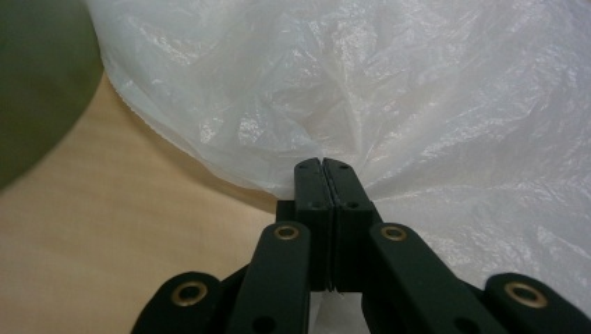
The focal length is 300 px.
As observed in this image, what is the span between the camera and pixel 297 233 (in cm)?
7.1

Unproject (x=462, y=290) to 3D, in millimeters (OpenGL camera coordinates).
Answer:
(31, -23, -56)

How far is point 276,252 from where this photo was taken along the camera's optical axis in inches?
2.57

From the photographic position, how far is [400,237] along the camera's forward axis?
0.232 feet

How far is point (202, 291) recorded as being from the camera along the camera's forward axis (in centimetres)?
5.8

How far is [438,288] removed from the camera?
57 mm

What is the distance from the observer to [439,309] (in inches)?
2.06

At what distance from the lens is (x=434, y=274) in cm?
6.0

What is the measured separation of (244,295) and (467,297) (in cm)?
4.1

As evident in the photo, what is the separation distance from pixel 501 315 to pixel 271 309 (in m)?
0.042

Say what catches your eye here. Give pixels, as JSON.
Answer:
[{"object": "white plastic bag", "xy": [390, 89]}]

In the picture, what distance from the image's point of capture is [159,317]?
5.2 cm

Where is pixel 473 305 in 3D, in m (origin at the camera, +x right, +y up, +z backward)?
(0.032, -0.025, -0.053)
